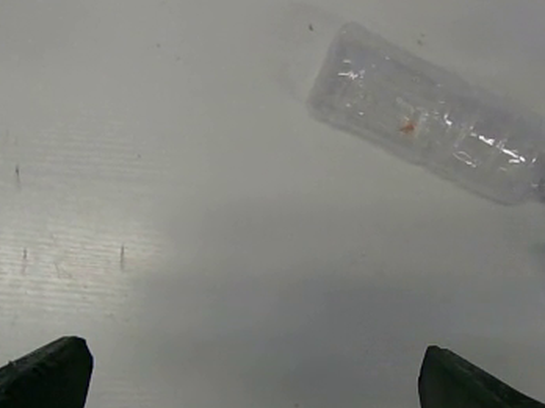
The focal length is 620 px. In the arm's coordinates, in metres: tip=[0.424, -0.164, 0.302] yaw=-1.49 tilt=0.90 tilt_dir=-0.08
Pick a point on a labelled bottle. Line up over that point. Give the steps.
Labelled bottle: pixel (376, 91)
Going straight down, the gripper lands at: (193, 310)
Gap right in the picture ≈ 0.129 m
Gap up in the picture ≈ 0.157 m
Picture right, in the arm's axes = (cos(yaw), sin(yaw)) = (cos(-1.49), sin(-1.49)) = (0.081, -0.997)
Picture up, in the arm's axes = (-sin(yaw), cos(yaw)) = (0.997, 0.081)
Move = gap right · picture right + gap up · picture up = 0.129 · (0.081, -0.997) + 0.157 · (0.997, 0.081) = (0.167, -0.116) m
New position = tip + move = (0.424, -0.164) + (0.167, -0.116) = (0.591, -0.280) m
Length of the move = √(0.167² + (-0.116)²) = 0.203 m
Lined up already (within 0.02 m)? 0.203 ≥ 0.02, so no
